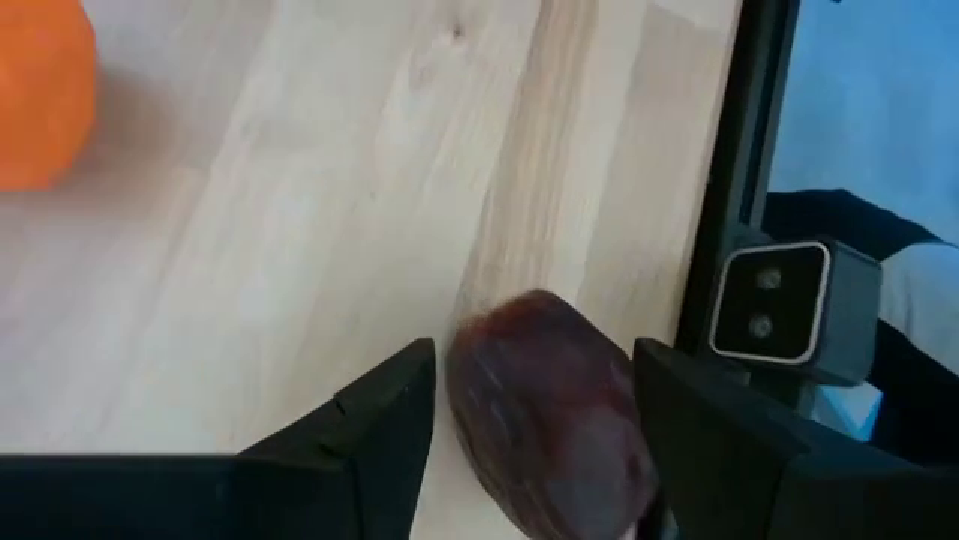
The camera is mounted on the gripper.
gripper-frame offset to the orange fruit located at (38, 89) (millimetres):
left: 121, up: 58, forward: 31
